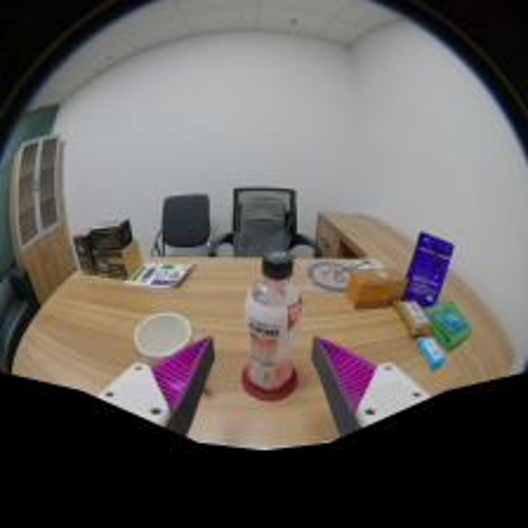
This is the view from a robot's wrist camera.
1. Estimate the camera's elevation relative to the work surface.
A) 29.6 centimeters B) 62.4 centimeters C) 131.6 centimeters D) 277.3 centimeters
A
